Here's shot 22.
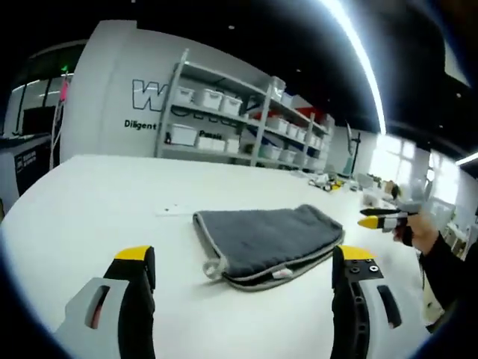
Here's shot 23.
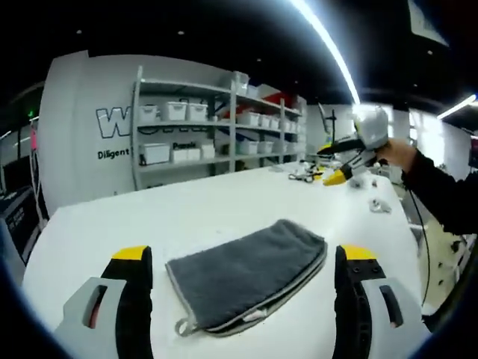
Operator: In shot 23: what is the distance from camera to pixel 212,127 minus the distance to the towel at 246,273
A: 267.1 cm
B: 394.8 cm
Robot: A
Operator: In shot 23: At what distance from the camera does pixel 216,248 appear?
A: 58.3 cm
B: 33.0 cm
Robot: B
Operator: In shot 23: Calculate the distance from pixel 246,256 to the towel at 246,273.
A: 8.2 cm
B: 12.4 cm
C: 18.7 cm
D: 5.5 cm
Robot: D
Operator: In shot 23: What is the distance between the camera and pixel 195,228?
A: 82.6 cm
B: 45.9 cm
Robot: B
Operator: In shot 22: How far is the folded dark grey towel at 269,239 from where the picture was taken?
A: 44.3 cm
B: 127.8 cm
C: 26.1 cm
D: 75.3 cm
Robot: C
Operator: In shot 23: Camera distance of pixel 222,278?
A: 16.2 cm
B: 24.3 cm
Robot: B
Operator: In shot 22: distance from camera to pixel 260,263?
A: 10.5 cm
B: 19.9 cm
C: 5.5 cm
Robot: B
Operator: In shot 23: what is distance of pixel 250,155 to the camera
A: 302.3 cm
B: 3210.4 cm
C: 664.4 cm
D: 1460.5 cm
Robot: A
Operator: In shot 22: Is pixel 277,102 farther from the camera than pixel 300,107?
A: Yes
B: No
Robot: B
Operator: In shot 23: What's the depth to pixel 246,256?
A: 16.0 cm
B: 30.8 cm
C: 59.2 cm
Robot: B
